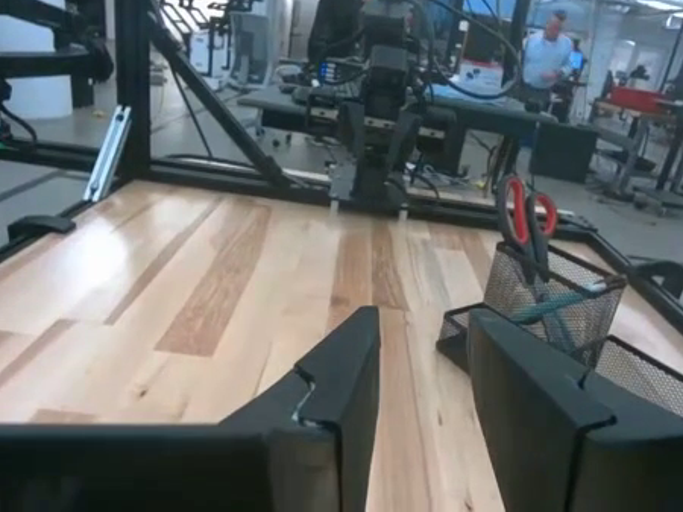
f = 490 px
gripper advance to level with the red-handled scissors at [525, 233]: 313 mm
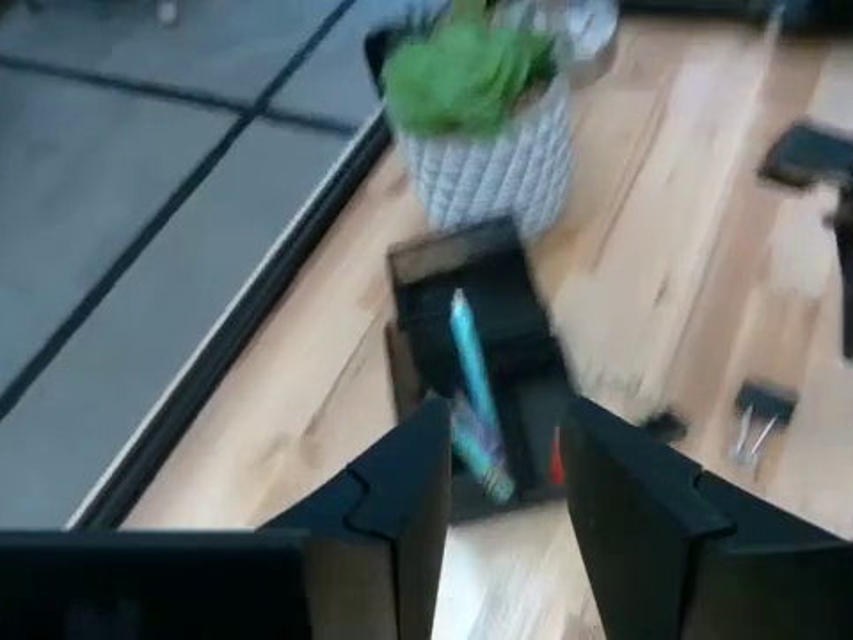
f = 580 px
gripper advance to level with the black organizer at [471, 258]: 344 mm
